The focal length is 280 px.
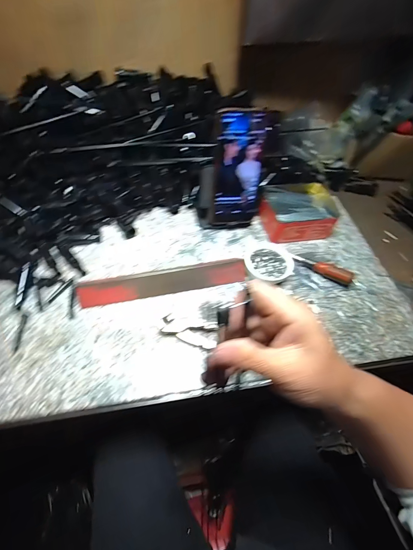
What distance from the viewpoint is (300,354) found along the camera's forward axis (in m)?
0.193

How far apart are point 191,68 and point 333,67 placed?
1.178ft

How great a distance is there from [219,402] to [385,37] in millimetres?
793

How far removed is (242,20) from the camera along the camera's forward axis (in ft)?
1.824

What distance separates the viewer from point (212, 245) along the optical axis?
500mm

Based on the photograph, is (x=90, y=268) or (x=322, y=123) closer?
(x=90, y=268)

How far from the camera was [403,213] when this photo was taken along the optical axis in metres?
0.645

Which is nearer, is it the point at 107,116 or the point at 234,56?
the point at 107,116

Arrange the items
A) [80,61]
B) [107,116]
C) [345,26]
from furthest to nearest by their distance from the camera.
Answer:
[345,26]
[80,61]
[107,116]

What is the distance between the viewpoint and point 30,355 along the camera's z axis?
0.340 m

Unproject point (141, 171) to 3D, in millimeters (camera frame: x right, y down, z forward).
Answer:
(-124, -187, 529)

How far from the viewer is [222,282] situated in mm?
447

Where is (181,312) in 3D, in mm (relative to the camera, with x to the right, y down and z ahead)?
(-40, 59, 403)

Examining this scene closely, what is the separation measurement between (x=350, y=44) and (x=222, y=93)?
0.309 metres

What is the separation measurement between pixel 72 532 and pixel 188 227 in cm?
81.9

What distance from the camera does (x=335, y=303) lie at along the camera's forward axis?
1.504 ft

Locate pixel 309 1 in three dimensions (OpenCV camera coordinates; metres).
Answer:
(0.161, -0.435, 0.514)

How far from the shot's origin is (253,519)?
1.342 feet

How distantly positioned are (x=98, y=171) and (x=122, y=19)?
28.4 cm

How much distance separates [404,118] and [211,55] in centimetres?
40.7

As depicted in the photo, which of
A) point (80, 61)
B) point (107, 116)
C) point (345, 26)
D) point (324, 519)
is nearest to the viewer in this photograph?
point (324, 519)

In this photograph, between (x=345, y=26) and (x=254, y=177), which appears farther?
(x=345, y=26)

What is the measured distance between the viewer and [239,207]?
1.663 feet
